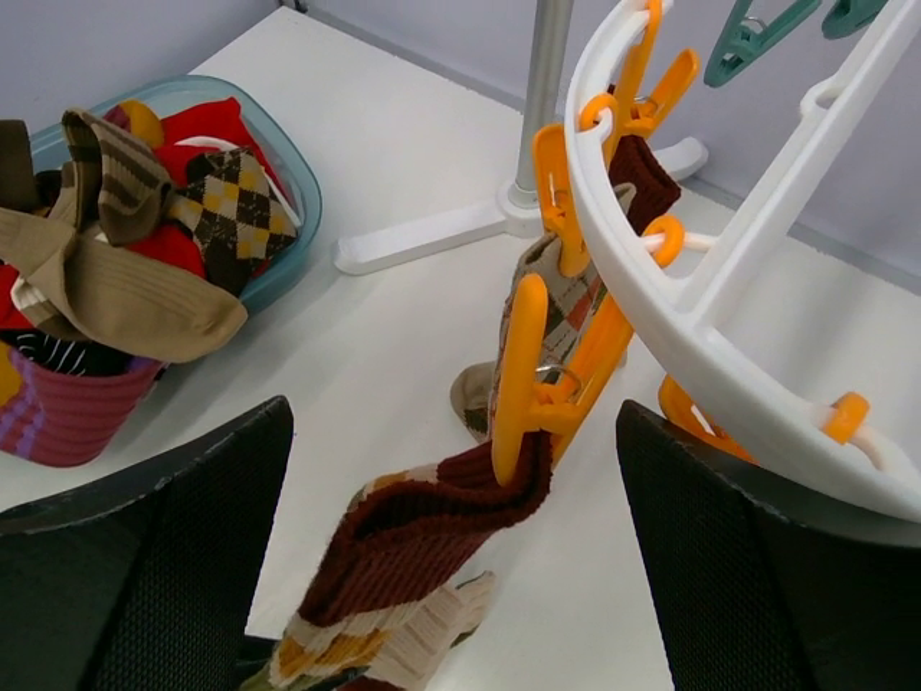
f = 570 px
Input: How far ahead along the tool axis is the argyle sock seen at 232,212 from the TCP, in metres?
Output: 0.249
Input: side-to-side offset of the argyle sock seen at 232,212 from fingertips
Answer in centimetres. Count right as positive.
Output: -16.4
